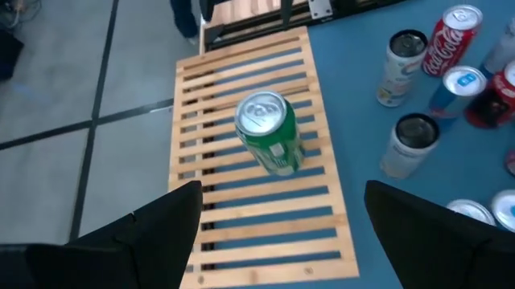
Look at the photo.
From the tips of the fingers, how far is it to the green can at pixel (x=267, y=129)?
15.5 cm
